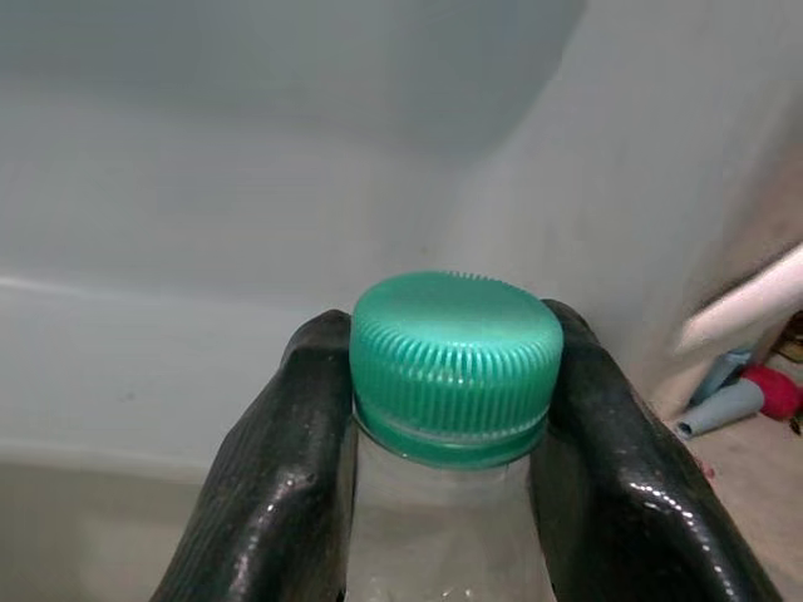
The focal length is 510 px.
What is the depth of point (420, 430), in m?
0.066
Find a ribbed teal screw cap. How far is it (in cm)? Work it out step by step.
Location: (456, 351)
Endpoints: (351, 353), (552, 387)
Size in pixels = sqrt((552 - 351)**2 + (387 - 353)**2) = 204 px
Actual size ~ 2.8 cm
Distance = focal length * actual size / size in pixels = 510 * 2.8 / 204 = 7.0 cm
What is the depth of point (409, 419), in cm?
6.6
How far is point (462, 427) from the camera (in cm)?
6.5
